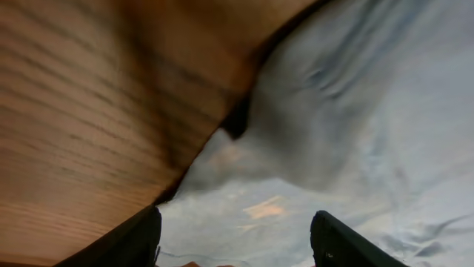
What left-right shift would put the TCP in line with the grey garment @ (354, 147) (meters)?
0.054 m to the right

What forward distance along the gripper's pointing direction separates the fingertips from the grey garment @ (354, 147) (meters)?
approx. 0.025 m

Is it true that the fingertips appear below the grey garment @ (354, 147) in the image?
yes

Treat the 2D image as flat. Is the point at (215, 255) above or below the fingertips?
below

